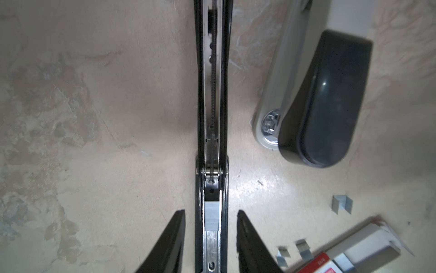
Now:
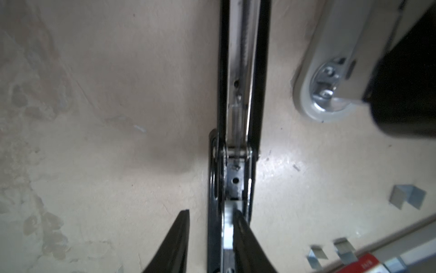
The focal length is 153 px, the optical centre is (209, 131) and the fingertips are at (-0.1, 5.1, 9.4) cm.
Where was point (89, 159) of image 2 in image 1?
[106, 176]
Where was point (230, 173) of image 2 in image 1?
[208, 186]
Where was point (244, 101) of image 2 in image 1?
[216, 137]
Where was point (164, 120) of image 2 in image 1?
[163, 147]
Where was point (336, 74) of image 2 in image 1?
[275, 119]
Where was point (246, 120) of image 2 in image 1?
[217, 149]
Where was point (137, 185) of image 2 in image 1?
[141, 197]
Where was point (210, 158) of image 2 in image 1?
[196, 176]
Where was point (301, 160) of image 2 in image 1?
[263, 176]
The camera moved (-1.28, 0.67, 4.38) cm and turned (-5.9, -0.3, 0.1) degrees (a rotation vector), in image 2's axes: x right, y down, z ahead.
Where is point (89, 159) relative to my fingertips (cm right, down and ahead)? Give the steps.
In image 1: (106, 176)
Lens distortion: small
Corrected for the turn = (106, 176) rotated by (5.9, 0.3, -0.1) degrees = (110, 159)
Disparity in x = 110 - 89 = 21 px
Pixels from centre = 110 - 209 = -99 px
Depth = (focal length * move right - pixels from centre * move ahead) / disparity = (153 * (-1.28) - (-99) * 4.38) / 21 = (-195.84 - (-433.62)) / 21 = 237.78 / 21 = 11.3 cm
Right of the camera ~ -8.8 cm
Down from the camera ~ 1.9 cm
From the fingertips = (right, down, depth) - fingertips = (-8.8, 1.9, 11.3) - (-0.1, 5.1, 9.4) = (-8.7, -3.2, 1.9) cm
If I closed now, would that point be between the fingertips? no
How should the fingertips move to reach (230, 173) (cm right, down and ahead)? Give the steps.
In image 1: (208, 186)
Lens distortion: small
Corrected for the turn = (208, 186) rotated by (5.9, 0.3, -0.1) degrees = (209, 169)
Disparity in x = 209 - 230 = -21 px
Pixels from centre = 209 - 209 = 0 px
Depth = (focal length * move right - pixels from centre * move ahead) / disparity = (153 * (-1.28) - 0 * 4.38) / (-21) = (-195.84 - 0) / (-21) = -195.84 / (-21) = 9.3 cm
Right of the camera ~ 1.3 cm
Down from the camera ~ 2.4 cm
From the fingertips = (right, down, depth) - fingertips = (1.3, 2.4, 9.3) - (-0.1, 5.1, 9.4) = (1.4, -2.7, -0.1) cm
If I closed now, would that point be between the fingertips? no
